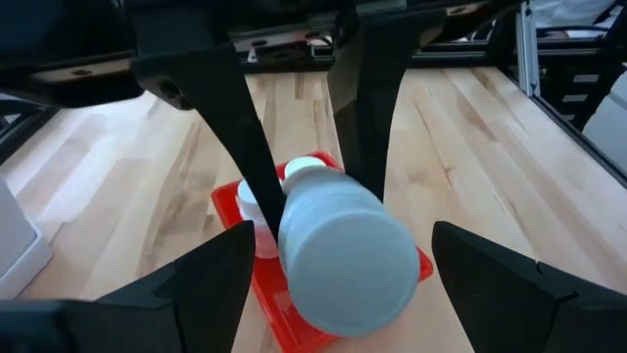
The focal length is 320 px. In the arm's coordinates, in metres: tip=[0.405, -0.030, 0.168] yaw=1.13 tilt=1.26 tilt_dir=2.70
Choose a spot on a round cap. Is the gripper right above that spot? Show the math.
Round cap: pixel (354, 270)
Going straight down, the gripper lands at: (345, 234)
Offset right in the image: about -0.001 m
Offset up in the image: about -0.022 m
Image right, in the arm's axes = (cos(yaw), sin(yaw)) = (cos(1.13), sin(1.13)) = (0.427, 0.904)
Image up, in the arm's axes = (-sin(yaw), cos(yaw)) = (-0.904, 0.427)
Move = offset right * image right + offset up * image up = -0.001 * (0.427, 0.904) + (-0.022) * (-0.904, 0.427) = (0.019, -0.010) m
New position = tip + move = (0.405, -0.030) + (0.019, -0.010) = (0.424, -0.040) m
Distance to move = sqrt(0.019^2 + (-0.010)^2) = 0.021 m
Lined up (within 0.02 m)? 0.021 >= 0.02, so no
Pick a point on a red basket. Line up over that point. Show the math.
Red basket: pixel (299, 337)
Going straight down, the gripper lands at: (345, 234)
Offset right in the image: about -0.023 m
Offset up in the image: about 0.035 m (as if seen from straight overhead; perspective puts the point's pixel below the landing spot)
Image right, in the arm's axes = (cos(yaw), sin(yaw)) = (cos(1.13), sin(1.13)) = (0.427, 0.904)
Image up, in the arm's axes = (-sin(yaw), cos(yaw)) = (-0.904, 0.427)
Move = offset right * image right + offset up * image up = -0.023 * (0.427, 0.904) + 0.035 * (-0.904, 0.427) = (-0.041, -0.006) m
New position = tip + move = (0.405, -0.030) + (-0.041, -0.006) = (0.364, -0.036) m
Distance to move = sqrt((-0.041)^2 + (-0.006)^2) = 0.041 m
Lined up already (within 0.02 m)? 0.041 >= 0.02, so no
